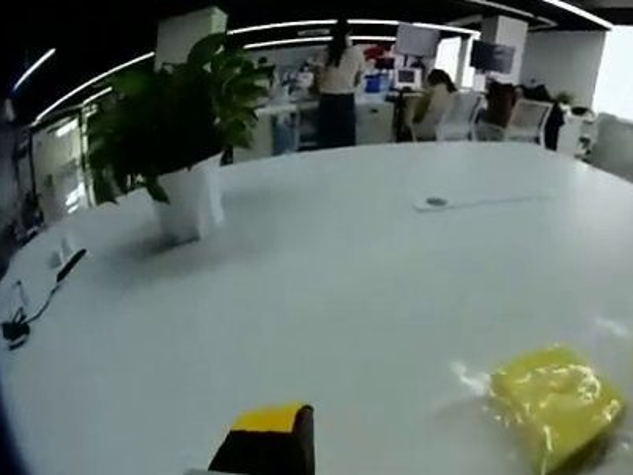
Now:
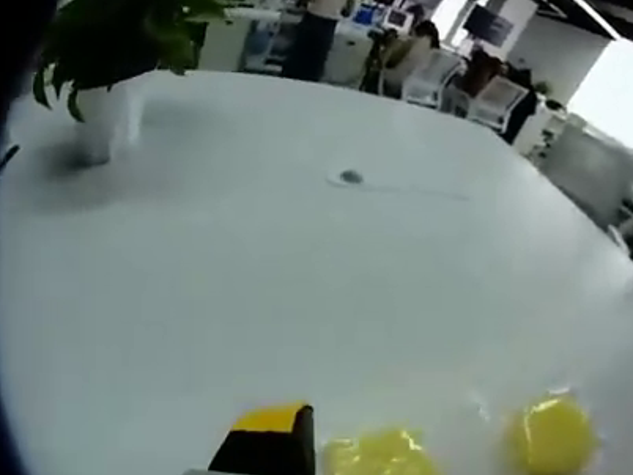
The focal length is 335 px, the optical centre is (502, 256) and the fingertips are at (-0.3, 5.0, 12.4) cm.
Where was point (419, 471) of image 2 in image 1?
[582, 372]
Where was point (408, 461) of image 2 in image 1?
[569, 368]
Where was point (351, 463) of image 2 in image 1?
[524, 380]
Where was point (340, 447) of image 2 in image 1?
[503, 375]
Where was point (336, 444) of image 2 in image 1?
[498, 374]
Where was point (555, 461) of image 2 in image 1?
out of view
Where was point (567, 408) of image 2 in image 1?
out of view
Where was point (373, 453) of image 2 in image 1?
[538, 368]
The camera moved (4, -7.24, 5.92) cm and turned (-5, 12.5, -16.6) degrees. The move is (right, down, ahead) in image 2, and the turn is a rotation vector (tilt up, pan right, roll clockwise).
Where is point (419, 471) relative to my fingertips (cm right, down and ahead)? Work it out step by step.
Match in image 1: (582, 372)
Lens distortion: too large to triangulate
Depth ~ 18.5 cm
Right of the camera ~ -5.6 cm
Down from the camera ~ 14.3 cm
From the fingertips = (right, down, depth) - fingertips = (-5.6, 14.3, 18.5) - (-0.3, 5.0, 12.4) = (-5.3, 9.3, 6.1) cm
Would closing now pinch that exact spot? no
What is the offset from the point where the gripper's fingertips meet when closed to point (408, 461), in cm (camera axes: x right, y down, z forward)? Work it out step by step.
Match in image 1: (569, 368)
Lens distortion: too large to triangulate
Depth ~ 18.7 cm
Right of the camera ~ -6.3 cm
Down from the camera ~ 13.7 cm
From the fingertips = (right, down, depth) - fingertips = (-6.3, 13.7, 18.7) - (-0.3, 5.0, 12.4) = (-6.0, 8.7, 6.3) cm
Would closing now pinch that exact spot? no
